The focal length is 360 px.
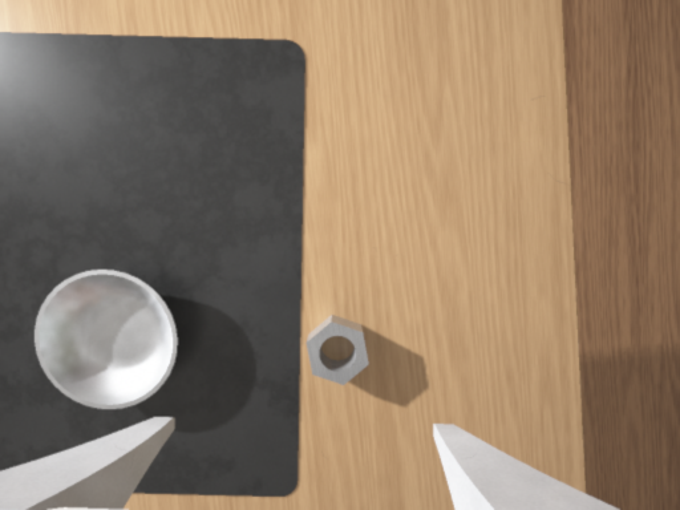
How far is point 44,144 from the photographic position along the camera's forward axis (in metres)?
0.25

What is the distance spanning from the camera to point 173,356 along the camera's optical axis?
236mm

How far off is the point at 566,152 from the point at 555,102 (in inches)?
1.36

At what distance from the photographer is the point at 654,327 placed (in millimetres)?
1150

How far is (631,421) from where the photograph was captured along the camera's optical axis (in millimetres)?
1174

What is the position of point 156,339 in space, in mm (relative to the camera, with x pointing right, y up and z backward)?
(-131, -60, -254)

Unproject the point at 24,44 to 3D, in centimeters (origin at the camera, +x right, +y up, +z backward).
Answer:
(-21.5, 14.3, -24.3)

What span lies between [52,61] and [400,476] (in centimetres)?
38.4

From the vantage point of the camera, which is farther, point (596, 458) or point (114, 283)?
point (596, 458)

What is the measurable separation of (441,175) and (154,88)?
207 millimetres

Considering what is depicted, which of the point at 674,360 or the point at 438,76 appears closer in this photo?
the point at 438,76

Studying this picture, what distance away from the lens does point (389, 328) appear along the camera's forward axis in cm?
25.8

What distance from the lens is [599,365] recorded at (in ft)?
3.81

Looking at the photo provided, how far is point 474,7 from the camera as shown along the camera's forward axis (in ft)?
0.79

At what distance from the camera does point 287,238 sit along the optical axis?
0.25m

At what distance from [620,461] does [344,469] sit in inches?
55.42
